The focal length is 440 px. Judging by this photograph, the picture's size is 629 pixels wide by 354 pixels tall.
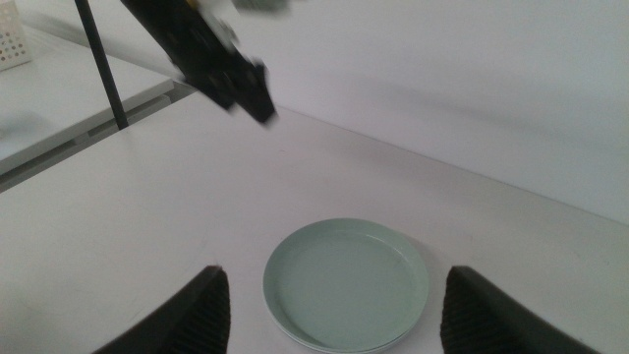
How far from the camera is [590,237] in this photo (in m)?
0.555

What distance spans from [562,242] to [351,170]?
29.6 cm

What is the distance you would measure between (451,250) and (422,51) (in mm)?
281

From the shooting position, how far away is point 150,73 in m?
1.016

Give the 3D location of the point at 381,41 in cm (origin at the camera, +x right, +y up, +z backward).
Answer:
(11.0, 20.4, -66.2)

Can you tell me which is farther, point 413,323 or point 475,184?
point 475,184

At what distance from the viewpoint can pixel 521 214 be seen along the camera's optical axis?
0.593 m

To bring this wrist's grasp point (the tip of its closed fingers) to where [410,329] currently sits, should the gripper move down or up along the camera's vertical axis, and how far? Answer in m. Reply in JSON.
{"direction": "down", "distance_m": 0.127}

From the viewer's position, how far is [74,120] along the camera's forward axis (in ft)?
2.740

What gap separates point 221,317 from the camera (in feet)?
0.353

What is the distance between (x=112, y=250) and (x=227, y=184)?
0.602ft

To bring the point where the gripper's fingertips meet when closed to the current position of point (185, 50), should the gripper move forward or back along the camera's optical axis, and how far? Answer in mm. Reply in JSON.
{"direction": "forward", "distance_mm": 280}

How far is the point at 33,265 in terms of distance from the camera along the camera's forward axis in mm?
575

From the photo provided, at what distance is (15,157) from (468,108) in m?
0.741

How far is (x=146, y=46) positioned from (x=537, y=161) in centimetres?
84.1

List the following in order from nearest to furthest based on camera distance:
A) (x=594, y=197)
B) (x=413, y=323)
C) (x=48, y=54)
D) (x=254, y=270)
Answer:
(x=413, y=323)
(x=254, y=270)
(x=594, y=197)
(x=48, y=54)

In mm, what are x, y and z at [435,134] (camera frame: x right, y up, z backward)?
(199, 70, -692)

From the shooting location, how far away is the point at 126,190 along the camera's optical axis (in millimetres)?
688

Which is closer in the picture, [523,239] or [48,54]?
[523,239]

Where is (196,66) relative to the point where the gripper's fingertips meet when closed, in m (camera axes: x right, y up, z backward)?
(-0.110, 0.136, -0.291)

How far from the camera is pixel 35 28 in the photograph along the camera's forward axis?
1.280 m

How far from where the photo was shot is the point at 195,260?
0.564 metres

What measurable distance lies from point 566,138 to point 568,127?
0.052 ft

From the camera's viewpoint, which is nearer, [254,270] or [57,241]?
[254,270]

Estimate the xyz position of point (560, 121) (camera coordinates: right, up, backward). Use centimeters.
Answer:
(32.5, 7.4, -57.4)

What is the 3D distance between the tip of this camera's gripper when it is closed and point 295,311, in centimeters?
39.1

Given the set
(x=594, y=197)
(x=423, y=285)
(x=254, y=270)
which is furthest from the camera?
(x=594, y=197)
